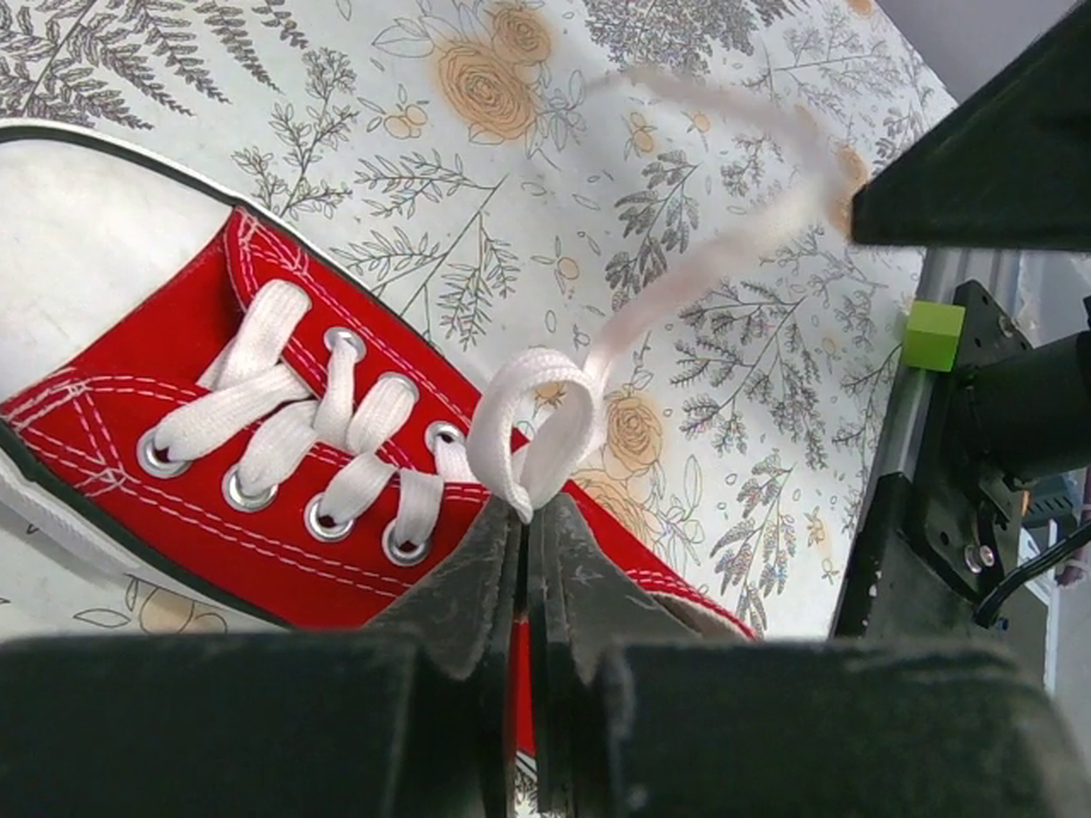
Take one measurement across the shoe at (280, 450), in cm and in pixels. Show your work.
Actual span: about 7.9 cm
Opposite edges: (175, 584), (389, 312)
Apparent span = sqrt((389 - 175)^2 + (584 - 312)^2) = 346 px
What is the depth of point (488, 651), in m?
0.070
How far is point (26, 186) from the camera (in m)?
0.138
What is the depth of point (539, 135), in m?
0.288
